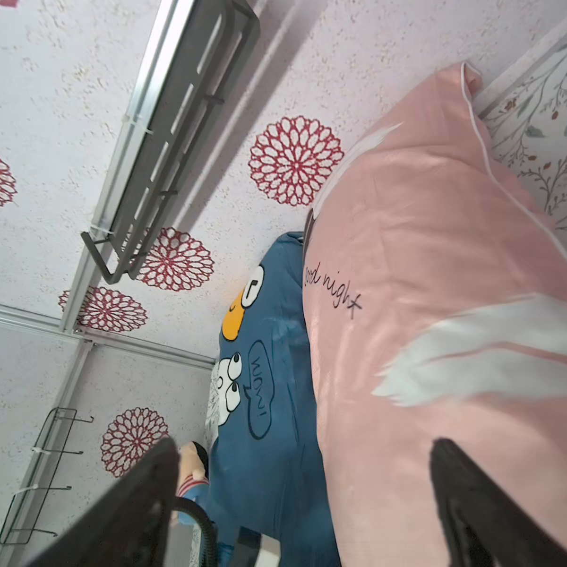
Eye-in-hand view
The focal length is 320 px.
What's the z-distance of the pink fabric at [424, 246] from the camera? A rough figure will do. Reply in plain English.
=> Estimated at 31cm.
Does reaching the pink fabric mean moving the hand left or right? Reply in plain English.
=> That's right.
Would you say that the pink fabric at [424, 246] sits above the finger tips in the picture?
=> Yes.
